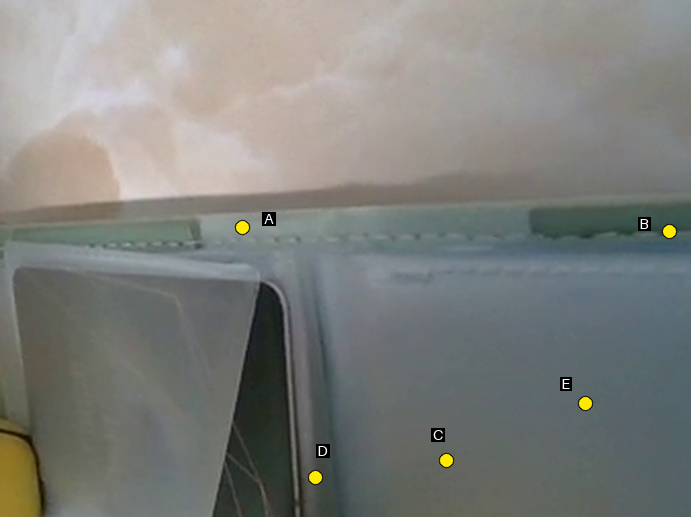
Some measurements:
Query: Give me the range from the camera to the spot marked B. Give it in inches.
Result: around 2.8 inches
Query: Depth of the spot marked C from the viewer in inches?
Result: around 3.3 inches
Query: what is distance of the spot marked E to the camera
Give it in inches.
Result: around 2.9 inches
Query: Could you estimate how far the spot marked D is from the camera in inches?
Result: around 3.7 inches
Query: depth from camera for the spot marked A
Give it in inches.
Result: around 3.9 inches
